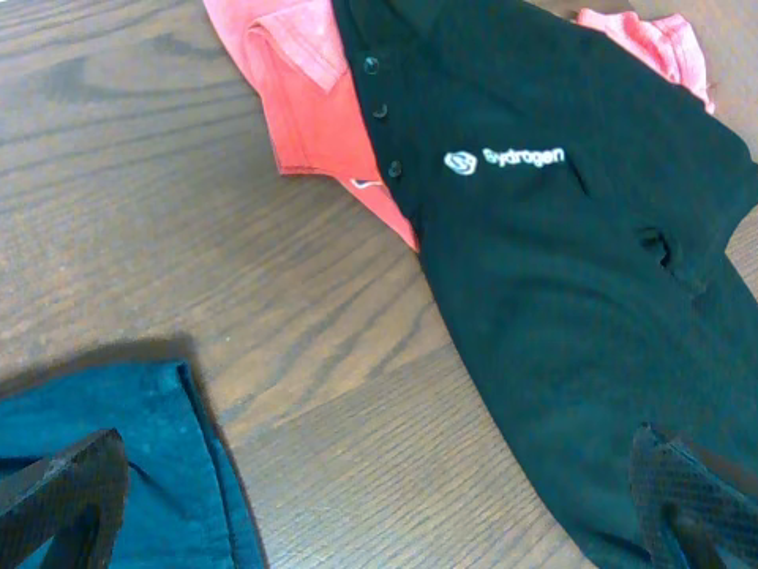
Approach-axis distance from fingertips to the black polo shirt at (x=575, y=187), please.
281 mm.
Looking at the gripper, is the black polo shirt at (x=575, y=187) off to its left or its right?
Right.
